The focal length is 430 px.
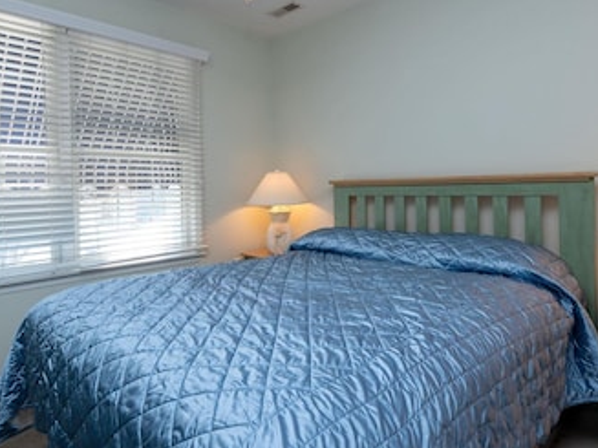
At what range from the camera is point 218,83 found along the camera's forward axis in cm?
315

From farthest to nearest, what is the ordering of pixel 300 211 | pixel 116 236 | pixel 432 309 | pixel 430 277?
pixel 300 211, pixel 116 236, pixel 430 277, pixel 432 309

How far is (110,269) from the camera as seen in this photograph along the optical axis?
2.66 m

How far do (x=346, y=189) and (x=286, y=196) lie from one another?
443 millimetres

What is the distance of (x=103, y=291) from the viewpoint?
1.65 metres

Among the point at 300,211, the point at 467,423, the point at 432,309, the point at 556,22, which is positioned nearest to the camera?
the point at 467,423

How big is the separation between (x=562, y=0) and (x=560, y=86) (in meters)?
0.43

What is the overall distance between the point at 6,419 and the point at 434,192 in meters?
2.32

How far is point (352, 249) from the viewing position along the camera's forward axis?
7.81 ft

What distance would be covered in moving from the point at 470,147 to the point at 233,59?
189 cm

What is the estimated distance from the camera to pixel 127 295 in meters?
1.61

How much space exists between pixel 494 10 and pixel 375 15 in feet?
2.60

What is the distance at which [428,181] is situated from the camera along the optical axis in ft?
8.57

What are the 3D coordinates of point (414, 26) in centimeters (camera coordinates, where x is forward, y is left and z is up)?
(268, -72, 128)

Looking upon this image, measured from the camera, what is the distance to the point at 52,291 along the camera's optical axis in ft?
8.03

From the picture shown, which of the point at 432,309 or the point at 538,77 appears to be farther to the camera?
the point at 538,77

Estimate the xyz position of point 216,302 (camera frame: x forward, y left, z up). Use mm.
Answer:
(1529, 298, -265)

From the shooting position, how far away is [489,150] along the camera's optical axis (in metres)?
2.46

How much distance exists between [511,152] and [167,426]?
222 centimetres

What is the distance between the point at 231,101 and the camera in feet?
10.7

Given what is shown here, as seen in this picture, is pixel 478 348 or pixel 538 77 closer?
pixel 478 348

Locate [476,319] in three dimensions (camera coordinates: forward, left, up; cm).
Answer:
(137, -53, -28)
